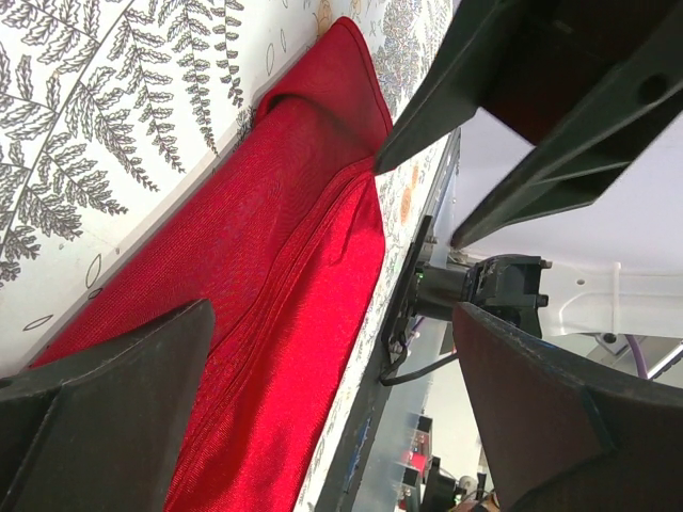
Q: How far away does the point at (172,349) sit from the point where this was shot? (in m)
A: 0.12 m
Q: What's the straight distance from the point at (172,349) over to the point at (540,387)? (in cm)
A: 9 cm
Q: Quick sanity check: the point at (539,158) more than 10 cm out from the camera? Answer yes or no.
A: Yes
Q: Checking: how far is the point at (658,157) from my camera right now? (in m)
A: 0.56 m
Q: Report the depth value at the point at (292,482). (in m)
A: 0.24 m
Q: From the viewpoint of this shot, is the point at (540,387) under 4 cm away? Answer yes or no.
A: No
